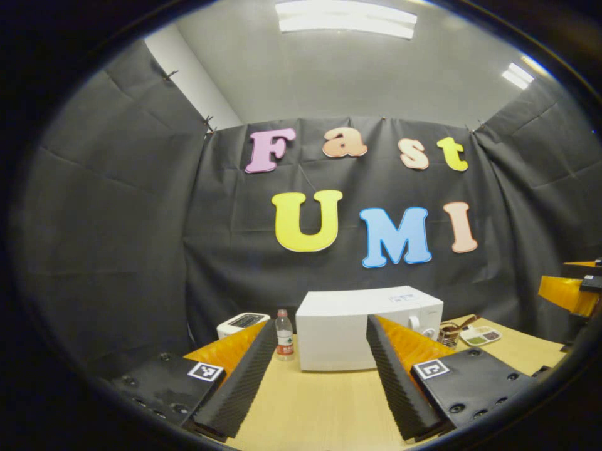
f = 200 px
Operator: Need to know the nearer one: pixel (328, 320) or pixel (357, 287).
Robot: Pixel (328, 320).
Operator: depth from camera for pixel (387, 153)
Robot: 103.8 cm.
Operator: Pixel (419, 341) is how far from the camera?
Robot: 8.4 cm.
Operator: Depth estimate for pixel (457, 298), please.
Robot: 73.4 cm.
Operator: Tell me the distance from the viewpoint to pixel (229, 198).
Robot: 102.9 cm.
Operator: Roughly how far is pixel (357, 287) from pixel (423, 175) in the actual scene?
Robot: 80.3 cm.
